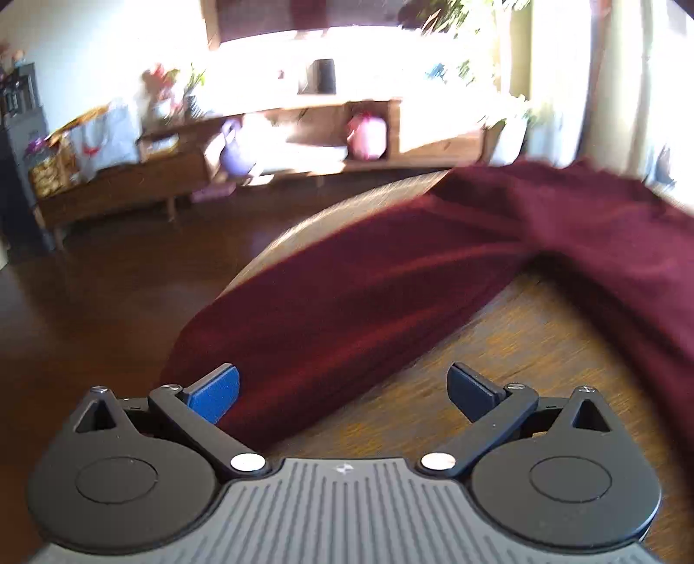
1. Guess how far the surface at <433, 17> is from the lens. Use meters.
1.158 meters
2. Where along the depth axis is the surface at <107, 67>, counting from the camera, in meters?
1.122 meters
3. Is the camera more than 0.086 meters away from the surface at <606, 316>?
yes
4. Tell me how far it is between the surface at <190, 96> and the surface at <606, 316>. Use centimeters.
163.8 centimeters
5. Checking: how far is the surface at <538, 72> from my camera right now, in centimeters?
124.4 centimeters
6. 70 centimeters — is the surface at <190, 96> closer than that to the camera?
no
